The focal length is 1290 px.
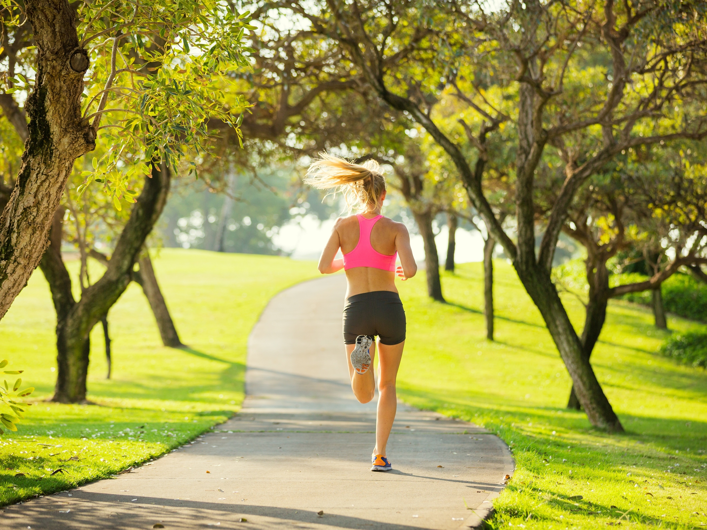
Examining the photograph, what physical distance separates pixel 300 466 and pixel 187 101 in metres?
3.22

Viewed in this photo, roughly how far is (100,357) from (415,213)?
1418cm

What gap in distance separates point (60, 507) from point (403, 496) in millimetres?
2272

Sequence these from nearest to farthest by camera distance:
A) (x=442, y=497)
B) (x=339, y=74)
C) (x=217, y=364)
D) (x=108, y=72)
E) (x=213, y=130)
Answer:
(x=442, y=497) → (x=213, y=130) → (x=108, y=72) → (x=339, y=74) → (x=217, y=364)

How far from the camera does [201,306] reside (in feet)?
184

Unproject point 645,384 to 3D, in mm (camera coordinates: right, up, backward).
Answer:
(7853, -3215, -34572)

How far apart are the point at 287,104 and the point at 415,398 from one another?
22.7 feet

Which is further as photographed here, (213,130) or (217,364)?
(217,364)

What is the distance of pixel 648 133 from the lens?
25866 mm

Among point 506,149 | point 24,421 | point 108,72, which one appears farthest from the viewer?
point 506,149

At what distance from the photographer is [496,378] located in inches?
1399

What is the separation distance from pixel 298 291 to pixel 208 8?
169 feet

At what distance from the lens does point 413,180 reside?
49642 millimetres

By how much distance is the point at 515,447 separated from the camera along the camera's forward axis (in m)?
12.6

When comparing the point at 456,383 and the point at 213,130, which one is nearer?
the point at 213,130

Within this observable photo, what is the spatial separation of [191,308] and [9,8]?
138 ft

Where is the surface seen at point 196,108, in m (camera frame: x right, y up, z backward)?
(-1.24, 1.24, -10.24)

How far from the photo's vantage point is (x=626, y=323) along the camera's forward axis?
1894 inches

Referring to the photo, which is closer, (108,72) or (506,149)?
(108,72)

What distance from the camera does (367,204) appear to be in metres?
10.3

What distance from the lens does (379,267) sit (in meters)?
9.94

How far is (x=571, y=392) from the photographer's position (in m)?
25.0

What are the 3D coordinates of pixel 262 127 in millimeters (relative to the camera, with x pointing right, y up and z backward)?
(-1749, 2653, -24825)
